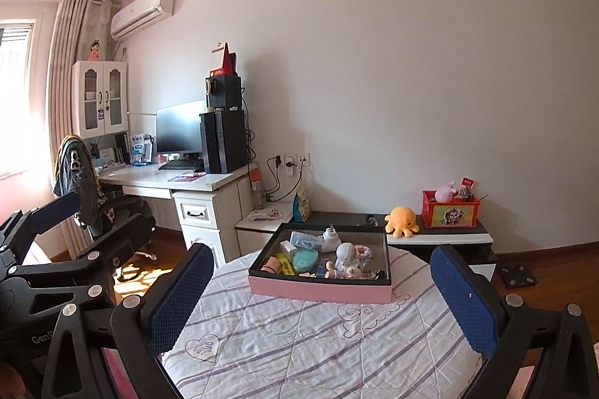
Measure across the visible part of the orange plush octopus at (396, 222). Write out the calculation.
Physical size ≈ 17.7 cm
Opposite edges: (385, 222), (417, 222)
Apparent size = 417 - 385 = 32 px
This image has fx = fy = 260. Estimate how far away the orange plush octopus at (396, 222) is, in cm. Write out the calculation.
Distance = focal length · physical size / apparent size = 260 · 17.7 / 32 = 143.8 cm
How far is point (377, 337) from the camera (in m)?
0.358
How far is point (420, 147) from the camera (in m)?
1.513
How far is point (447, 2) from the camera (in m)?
1.263
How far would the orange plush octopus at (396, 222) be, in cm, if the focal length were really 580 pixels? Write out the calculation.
Distance = focal length · physical size / apparent size = 580 · 17.7 / 32 = 320.8 cm
